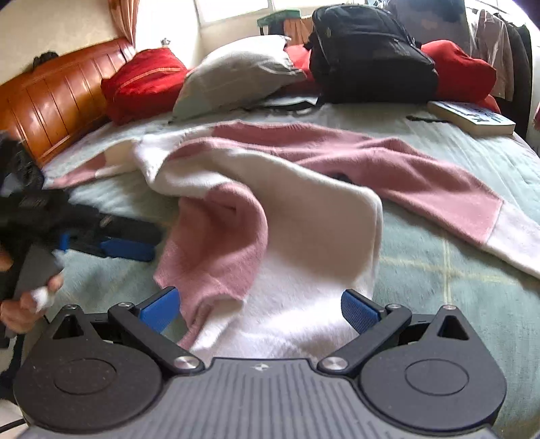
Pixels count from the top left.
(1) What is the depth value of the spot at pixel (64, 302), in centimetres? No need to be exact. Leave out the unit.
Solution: 23
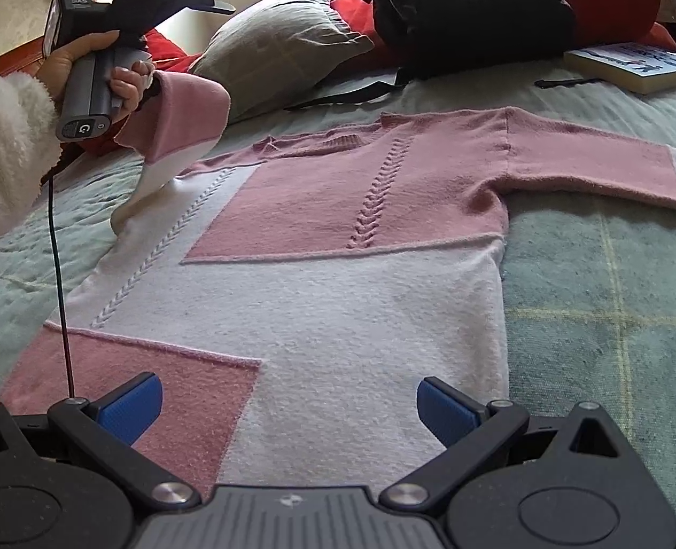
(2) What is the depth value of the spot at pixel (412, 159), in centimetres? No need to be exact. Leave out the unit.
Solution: 38
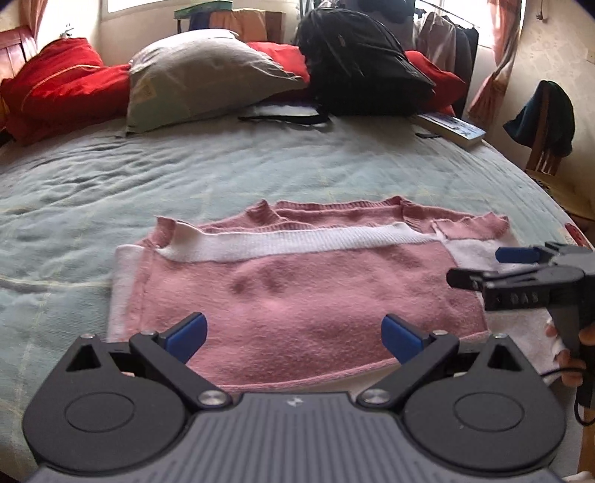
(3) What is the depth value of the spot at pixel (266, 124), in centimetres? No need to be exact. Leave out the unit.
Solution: 57
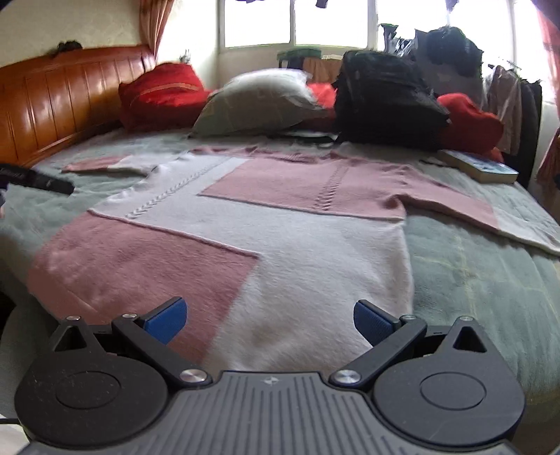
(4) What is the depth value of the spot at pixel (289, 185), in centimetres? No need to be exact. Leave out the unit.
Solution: 39
